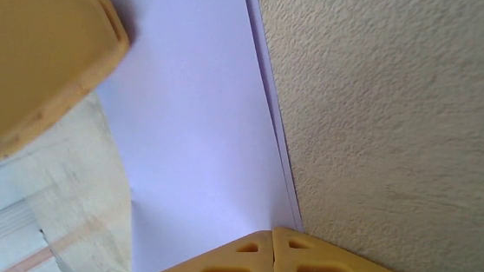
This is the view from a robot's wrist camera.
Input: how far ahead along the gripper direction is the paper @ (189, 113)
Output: About 1.6 centimeters along the axis.
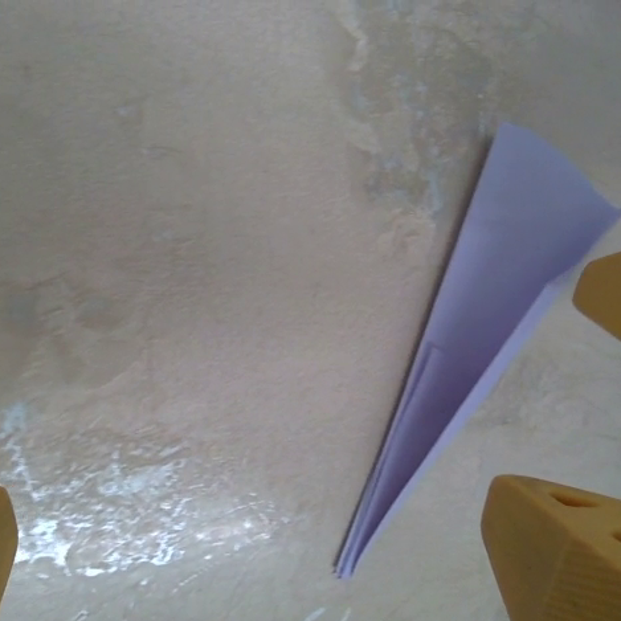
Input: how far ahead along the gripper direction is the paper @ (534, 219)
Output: About 16.2 centimeters along the axis.
